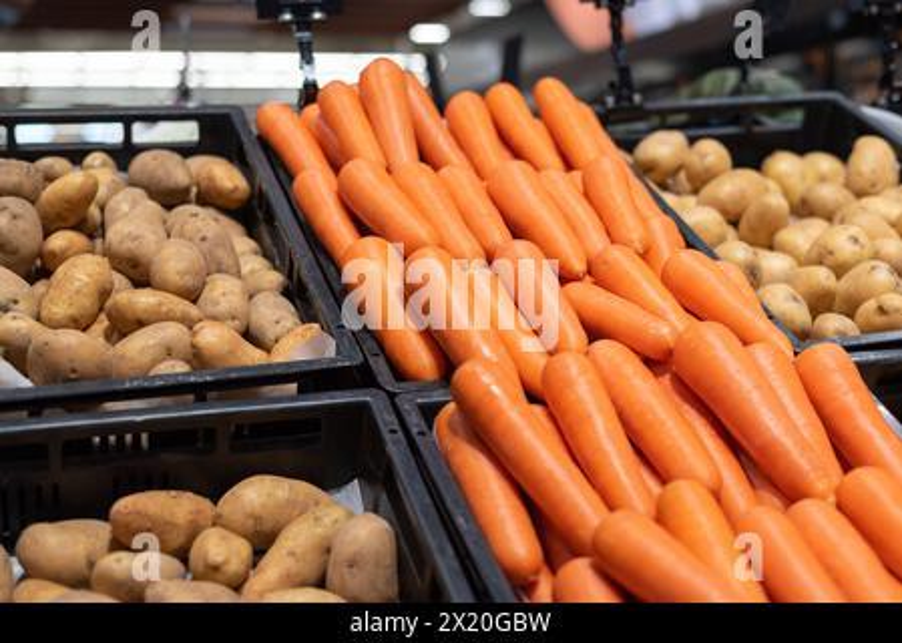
real length of the potato @ <266, 507>?
The real-world length of the potato @ <266, 507> comes to approximately 0.08 m.

How wide must the gripper open to fit around the potato @ <266, 507>?
The potato @ <266, 507> is approximately 0.05 m in width.

For a 0.014 m opening, is the carrot @ <529, 453> narrow enough?
no

Measure the straight-line distance from the potato @ <266, 507> to the carrot @ <529, 453>.
Going straight from the potato @ <266, 507> to the carrot @ <529, 453> covers 0.20 m.

